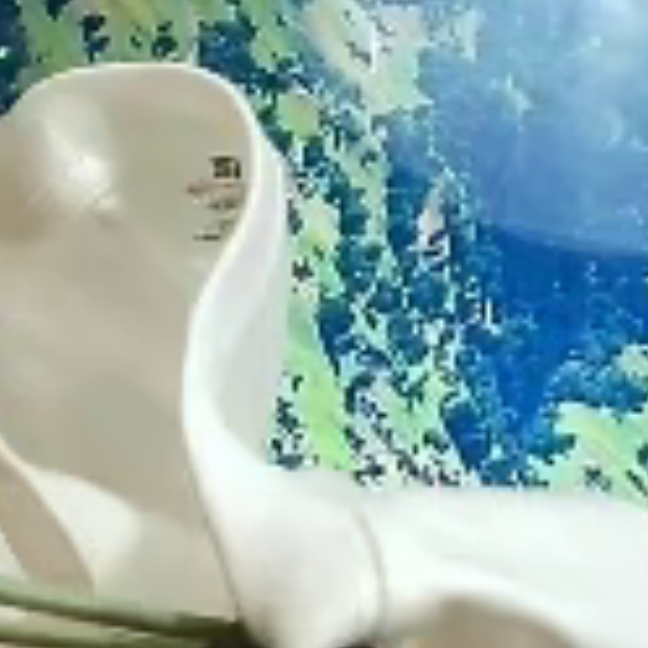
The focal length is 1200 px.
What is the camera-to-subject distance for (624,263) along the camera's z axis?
45.0cm

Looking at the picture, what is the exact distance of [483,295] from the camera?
0.428 meters

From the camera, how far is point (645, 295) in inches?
17.61

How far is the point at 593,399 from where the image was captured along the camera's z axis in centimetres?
43.0

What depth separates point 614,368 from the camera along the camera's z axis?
0.436 m

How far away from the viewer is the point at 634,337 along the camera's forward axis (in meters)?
0.441

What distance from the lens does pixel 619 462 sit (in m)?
0.425

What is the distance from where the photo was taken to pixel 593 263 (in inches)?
17.60

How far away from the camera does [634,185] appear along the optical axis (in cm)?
46.1
